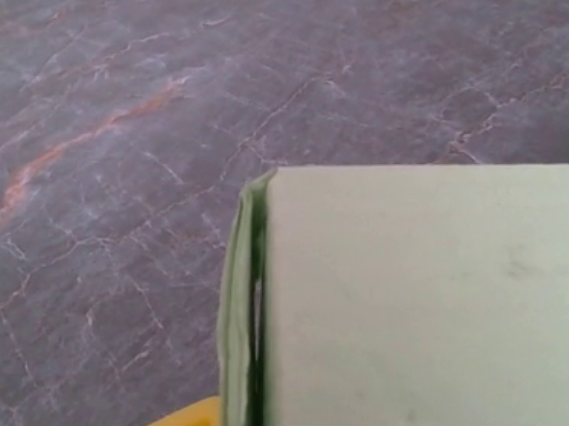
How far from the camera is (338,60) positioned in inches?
10.15

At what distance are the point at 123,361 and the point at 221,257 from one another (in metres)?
0.043

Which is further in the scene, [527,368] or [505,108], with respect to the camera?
[505,108]

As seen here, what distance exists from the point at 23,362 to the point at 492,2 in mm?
262

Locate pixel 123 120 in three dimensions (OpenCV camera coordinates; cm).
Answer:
(-6.2, -3.5, 22.7)

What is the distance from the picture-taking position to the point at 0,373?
15.4 cm

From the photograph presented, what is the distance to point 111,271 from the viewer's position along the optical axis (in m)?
0.178

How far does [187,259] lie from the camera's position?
182 mm

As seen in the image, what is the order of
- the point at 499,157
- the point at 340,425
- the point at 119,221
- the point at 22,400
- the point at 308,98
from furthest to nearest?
the point at 308,98 → the point at 499,157 → the point at 119,221 → the point at 22,400 → the point at 340,425

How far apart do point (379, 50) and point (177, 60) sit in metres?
0.088

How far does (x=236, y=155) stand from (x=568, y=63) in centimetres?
15.1

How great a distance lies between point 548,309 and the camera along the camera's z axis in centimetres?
5.1

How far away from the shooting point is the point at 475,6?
0.954ft

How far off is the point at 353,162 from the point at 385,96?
0.042 m

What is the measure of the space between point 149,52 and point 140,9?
3.9cm

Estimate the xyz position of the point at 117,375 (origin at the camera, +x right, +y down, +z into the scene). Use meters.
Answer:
(-0.044, 0.043, 0.155)

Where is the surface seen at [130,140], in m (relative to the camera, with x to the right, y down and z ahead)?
(-0.057, -0.027, 0.219)

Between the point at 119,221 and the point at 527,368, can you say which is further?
the point at 119,221

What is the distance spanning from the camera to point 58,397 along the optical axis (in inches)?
5.91

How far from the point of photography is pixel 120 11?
0.284 metres

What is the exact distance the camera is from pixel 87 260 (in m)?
0.181

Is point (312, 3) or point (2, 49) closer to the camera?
point (2, 49)

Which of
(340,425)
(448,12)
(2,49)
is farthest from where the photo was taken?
(448,12)
